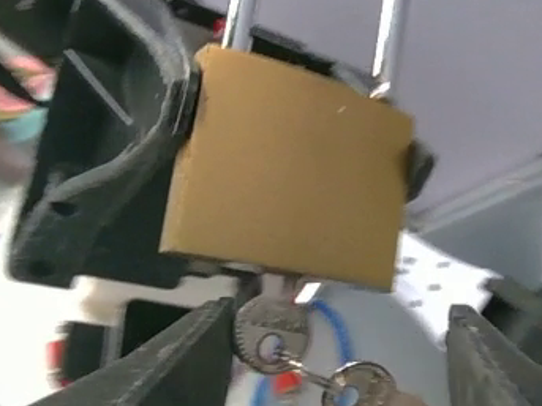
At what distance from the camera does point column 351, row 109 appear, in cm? 15.9 centimetres.
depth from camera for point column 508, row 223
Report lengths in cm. 70.6 centimetres.
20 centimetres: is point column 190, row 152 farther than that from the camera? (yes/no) No.
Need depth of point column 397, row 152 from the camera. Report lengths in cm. 16.6 centimetres.
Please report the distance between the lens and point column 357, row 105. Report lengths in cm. 16.0 centimetres.
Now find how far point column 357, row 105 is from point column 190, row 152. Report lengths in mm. 41 millimetres.
